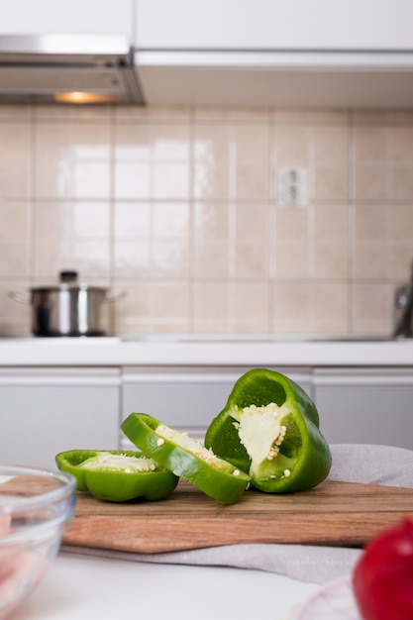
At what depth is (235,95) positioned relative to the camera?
232 centimetres

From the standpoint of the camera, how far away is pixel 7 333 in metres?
2.41

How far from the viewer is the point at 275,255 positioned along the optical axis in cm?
245

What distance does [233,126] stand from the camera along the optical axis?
2449mm

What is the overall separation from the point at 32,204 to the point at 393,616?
89.4 inches

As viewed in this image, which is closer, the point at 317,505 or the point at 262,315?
the point at 317,505

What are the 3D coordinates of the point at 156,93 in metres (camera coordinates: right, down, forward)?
(-0.16, -0.68, 2.30)

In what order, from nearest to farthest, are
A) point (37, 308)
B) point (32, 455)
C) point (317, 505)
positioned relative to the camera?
point (317, 505) < point (32, 455) < point (37, 308)

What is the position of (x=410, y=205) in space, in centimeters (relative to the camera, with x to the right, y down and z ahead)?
(69, -35, 247)

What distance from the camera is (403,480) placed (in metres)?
0.73

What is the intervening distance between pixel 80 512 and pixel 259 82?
1835mm

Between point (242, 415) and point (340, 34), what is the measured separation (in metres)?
1.62

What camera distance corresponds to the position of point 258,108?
2451 millimetres

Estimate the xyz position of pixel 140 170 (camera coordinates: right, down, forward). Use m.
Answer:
(-0.22, -0.47, 2.45)

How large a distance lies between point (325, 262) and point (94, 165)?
839 mm

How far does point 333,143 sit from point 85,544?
214 cm

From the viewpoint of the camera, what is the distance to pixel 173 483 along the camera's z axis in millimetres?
622

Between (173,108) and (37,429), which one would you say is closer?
(37,429)

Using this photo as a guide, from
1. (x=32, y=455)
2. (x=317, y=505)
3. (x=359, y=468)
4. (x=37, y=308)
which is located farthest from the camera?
(x=37, y=308)

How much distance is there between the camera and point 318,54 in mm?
2049

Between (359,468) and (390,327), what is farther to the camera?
(390,327)

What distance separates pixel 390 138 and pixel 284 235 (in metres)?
0.49

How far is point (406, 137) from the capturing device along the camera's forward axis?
8.11 ft
